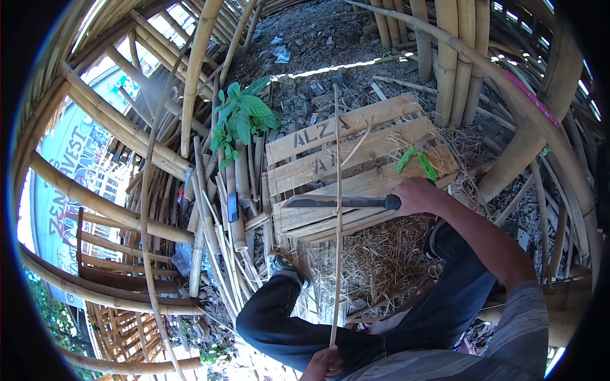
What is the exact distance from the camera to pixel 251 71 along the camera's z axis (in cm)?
179.7

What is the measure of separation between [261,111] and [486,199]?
1.241m

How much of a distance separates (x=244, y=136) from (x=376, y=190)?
0.867 m

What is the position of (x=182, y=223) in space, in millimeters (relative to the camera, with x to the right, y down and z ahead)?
(-1079, 300, 1347)

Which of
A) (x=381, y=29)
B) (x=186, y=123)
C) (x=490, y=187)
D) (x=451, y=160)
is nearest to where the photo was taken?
(x=451, y=160)

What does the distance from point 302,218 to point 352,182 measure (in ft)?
0.587

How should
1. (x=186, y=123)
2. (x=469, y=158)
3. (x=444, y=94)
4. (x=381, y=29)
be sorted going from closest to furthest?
1. (x=444, y=94)
2. (x=469, y=158)
3. (x=186, y=123)
4. (x=381, y=29)

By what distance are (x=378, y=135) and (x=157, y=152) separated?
1366 mm

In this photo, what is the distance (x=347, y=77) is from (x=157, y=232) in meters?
1.715

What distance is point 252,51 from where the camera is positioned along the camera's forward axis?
84.34 inches

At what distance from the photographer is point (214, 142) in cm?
119.1

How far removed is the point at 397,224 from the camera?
78.0 centimetres

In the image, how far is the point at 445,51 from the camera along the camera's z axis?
1.574 ft

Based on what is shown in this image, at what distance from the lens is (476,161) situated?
0.735 metres

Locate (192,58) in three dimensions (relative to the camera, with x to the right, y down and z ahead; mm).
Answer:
(-484, -519, 547)

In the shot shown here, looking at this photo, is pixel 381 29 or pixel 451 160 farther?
pixel 381 29

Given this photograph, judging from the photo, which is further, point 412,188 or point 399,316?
point 399,316

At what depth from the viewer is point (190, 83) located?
2.152 feet

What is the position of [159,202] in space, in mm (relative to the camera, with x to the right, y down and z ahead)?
(-1268, 125, 1245)

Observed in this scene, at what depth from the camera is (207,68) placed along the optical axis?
1727 millimetres

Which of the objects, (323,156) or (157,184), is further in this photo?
(157,184)

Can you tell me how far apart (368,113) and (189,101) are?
84.5 cm

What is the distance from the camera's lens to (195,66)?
58.3 cm
